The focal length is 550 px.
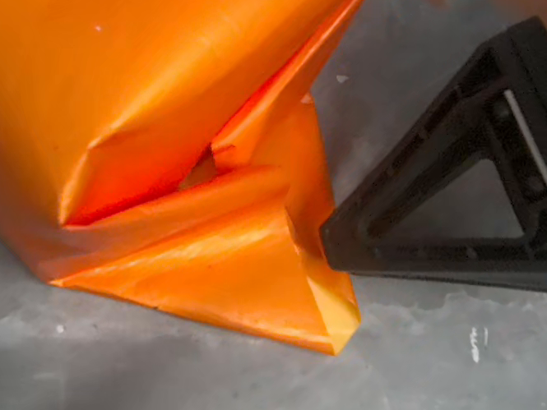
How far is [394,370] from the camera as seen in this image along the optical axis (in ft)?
0.649

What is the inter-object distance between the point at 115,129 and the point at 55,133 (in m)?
0.012

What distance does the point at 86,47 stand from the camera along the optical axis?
0.384 ft

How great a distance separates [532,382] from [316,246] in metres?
0.095

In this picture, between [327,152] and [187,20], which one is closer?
[187,20]

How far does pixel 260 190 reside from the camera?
0.169 metres

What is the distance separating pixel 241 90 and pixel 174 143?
0.86 inches

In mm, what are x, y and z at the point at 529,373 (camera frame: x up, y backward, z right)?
(-58, -215, 95)

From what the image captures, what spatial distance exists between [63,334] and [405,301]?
11.9cm

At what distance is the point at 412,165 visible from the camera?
0.175 m

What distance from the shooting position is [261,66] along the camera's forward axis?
0.140 m

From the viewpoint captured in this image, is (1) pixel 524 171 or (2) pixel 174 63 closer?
(2) pixel 174 63

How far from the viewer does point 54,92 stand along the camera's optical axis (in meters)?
0.115

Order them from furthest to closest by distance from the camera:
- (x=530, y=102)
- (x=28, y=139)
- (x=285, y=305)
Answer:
(x=285, y=305), (x=530, y=102), (x=28, y=139)

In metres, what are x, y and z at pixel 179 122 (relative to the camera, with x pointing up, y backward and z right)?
(0.018, -0.127, -0.022)

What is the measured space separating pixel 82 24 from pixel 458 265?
0.384 feet

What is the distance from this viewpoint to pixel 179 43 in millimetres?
121

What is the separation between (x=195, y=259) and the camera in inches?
6.97

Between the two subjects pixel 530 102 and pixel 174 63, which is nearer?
pixel 174 63

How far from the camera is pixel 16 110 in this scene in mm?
115

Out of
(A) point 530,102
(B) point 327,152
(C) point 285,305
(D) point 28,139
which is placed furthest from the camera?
(B) point 327,152

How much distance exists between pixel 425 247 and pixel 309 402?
6.0cm

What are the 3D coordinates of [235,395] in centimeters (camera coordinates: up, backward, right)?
(-5.5, -17.7, -1.2)
